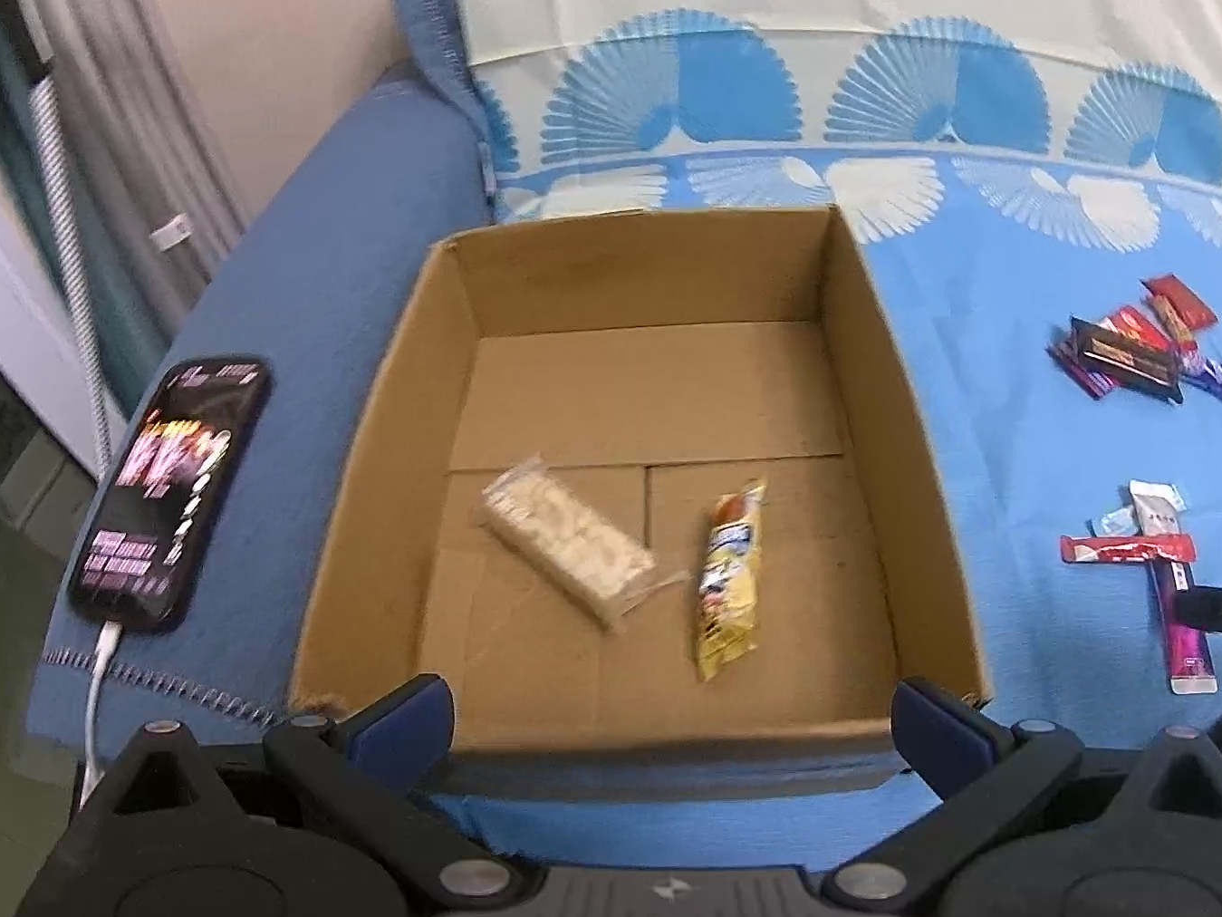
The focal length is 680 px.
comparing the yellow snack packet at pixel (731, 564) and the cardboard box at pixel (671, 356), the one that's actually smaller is the yellow snack packet.
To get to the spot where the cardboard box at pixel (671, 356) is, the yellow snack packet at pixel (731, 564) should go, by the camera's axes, 3.3 cm left, 14.3 cm up and 12.5 cm forward.
